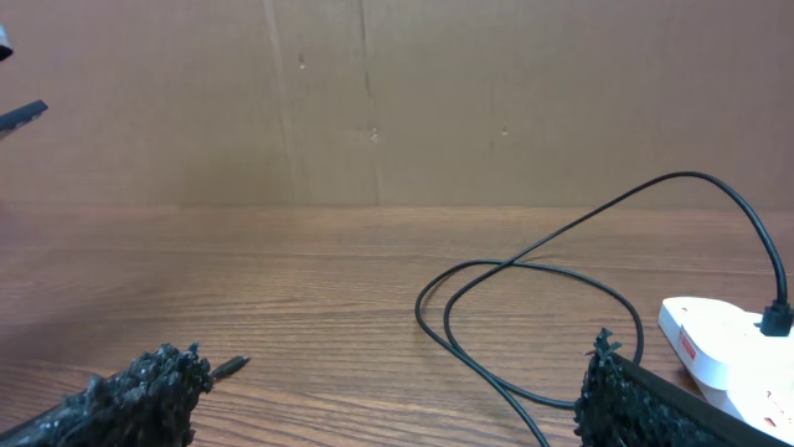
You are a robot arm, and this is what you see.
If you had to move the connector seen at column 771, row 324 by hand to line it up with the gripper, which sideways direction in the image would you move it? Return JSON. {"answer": "left"}
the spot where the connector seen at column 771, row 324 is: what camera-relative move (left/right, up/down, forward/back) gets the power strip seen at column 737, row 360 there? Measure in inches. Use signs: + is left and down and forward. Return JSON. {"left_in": -0.9, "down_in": -0.9, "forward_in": 0.1}
